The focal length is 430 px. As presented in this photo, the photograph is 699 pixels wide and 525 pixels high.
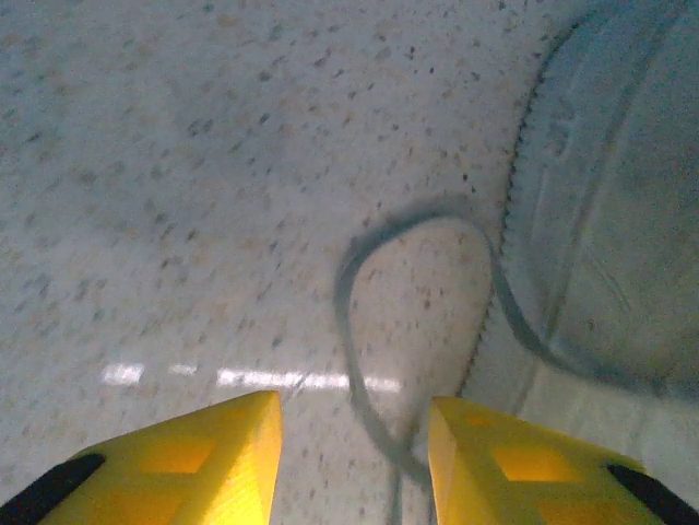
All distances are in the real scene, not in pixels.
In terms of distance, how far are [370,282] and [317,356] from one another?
0.103 feet

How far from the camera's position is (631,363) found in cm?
10.0

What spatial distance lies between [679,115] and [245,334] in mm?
128

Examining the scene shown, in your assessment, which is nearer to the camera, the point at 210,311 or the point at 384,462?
the point at 210,311

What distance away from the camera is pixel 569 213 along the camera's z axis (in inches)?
4.69

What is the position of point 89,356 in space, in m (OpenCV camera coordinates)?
(-0.079, 0.029, 0.128)

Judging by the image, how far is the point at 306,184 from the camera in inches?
5.07

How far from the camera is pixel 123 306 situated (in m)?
0.126

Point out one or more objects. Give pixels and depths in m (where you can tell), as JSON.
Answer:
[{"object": "shoe", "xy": [623, 219], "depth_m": 0.102}, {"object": "loose lace", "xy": [431, 216]}]

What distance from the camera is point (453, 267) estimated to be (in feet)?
0.492

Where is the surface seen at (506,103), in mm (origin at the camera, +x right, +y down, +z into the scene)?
(51, -51, 137)

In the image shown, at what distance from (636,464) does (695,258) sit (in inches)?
1.85

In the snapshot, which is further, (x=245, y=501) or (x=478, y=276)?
(x=478, y=276)

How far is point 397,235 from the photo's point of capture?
5.56 inches

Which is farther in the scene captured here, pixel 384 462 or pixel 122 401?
pixel 384 462

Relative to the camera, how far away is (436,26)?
0.125 meters

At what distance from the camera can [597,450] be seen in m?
0.067

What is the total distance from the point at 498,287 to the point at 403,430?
0.067 m
